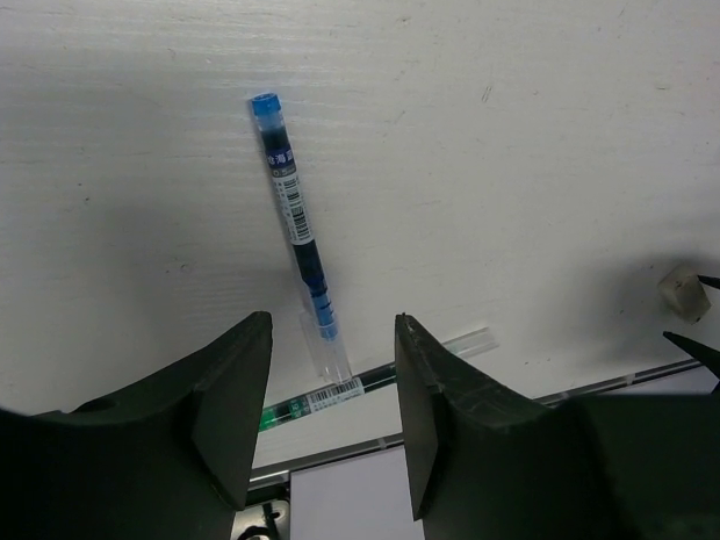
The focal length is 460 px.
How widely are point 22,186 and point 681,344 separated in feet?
1.250

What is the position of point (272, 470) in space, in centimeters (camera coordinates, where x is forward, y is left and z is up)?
(26.1, 5.1, -11.6)

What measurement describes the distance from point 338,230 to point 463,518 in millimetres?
142

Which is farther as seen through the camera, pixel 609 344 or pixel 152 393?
pixel 609 344

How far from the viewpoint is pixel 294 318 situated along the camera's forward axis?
21.2 cm

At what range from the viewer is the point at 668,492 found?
3.0cm

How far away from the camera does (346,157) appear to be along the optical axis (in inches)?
7.18

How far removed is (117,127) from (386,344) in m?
0.159

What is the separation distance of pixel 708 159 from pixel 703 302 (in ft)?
0.368

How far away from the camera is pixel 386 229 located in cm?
20.6

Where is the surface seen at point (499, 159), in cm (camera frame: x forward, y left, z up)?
(21.1, -6.4, 5.1)

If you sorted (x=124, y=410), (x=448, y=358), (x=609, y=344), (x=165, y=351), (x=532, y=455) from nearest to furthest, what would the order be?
(x=532, y=455), (x=124, y=410), (x=448, y=358), (x=165, y=351), (x=609, y=344)

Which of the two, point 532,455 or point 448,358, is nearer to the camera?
point 532,455

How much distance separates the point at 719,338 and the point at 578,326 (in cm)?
17.7

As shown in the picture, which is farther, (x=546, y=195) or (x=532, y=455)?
(x=546, y=195)

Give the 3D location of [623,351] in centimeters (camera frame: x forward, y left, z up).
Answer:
(33.7, -19.3, -6.0)

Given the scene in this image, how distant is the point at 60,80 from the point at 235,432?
0.118 metres

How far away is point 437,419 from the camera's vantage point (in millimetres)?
77

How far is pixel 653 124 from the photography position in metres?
0.236

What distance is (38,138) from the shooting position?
0.140 metres

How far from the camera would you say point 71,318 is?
17.2 centimetres

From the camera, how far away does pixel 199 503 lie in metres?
0.080

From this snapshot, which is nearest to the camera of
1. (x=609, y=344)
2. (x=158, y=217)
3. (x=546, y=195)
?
(x=158, y=217)
